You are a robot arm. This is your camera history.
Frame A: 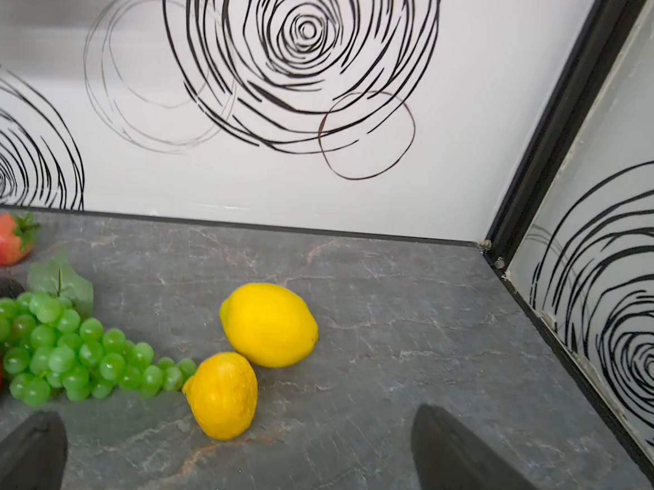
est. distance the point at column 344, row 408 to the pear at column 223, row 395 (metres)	0.115
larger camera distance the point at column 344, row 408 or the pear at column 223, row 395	point at column 344, row 408
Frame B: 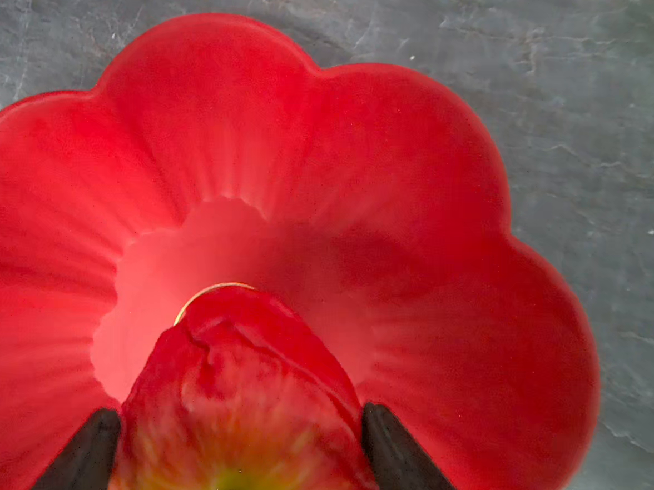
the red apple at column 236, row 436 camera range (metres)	0.079
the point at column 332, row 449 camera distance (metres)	0.086
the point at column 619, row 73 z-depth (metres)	0.218
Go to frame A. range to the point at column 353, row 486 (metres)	0.293
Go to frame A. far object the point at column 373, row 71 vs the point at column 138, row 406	point at column 373, row 71
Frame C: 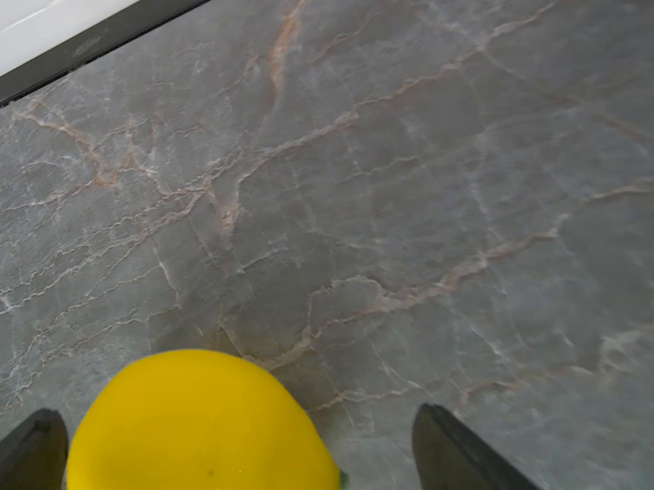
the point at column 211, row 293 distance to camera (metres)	0.162
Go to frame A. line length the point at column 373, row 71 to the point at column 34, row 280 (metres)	0.441
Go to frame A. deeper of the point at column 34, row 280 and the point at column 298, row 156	point at column 298, row 156
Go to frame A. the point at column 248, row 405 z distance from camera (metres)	0.283
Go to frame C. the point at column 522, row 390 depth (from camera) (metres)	0.148
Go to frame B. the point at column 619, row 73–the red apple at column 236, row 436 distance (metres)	0.242
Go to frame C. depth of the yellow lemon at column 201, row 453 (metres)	0.098
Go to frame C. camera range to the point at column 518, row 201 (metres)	0.153
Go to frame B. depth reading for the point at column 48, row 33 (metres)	0.160
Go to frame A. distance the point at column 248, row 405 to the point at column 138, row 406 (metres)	0.095
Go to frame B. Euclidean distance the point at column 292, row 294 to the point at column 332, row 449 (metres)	0.103
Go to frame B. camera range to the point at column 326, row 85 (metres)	0.142
